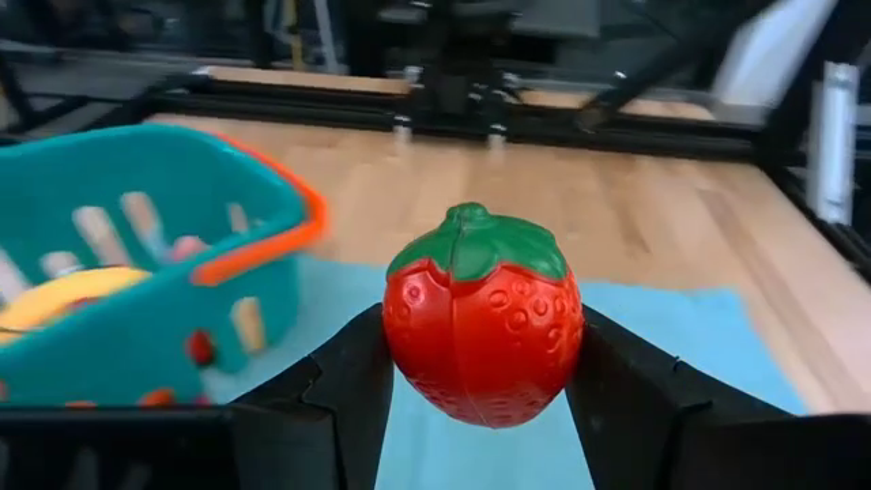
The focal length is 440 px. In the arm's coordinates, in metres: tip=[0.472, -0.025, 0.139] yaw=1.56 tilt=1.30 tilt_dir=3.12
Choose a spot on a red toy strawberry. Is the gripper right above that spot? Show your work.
Red toy strawberry: at (479, 324)
Going straight down, the gripper lands at: (480, 327)
Offset right in the image: about -0.004 m
Offset up in the image: about -0.022 m
Image right, in the arm's axes = (cos(yaw), sin(yaw)) = (cos(1.56), sin(1.56)) = (0.011, 1.000)
Image up, in the arm's axes = (-sin(yaw), cos(yaw)) = (-1.000, 0.011)
Move = offset right * image right + offset up * image up = -0.004 * (0.011, 1.000) + (-0.022) * (-1.000, 0.011) = (0.022, -0.004) m
Goal = tip + move = (0.472, -0.025) + (0.022, -0.004) = (0.494, -0.029) m
Distance to move = sqrt(0.022^2 + (-0.004)^2) = 0.022 m
Lined up (within 0.02 m)? 0.022 >= 0.02, so no
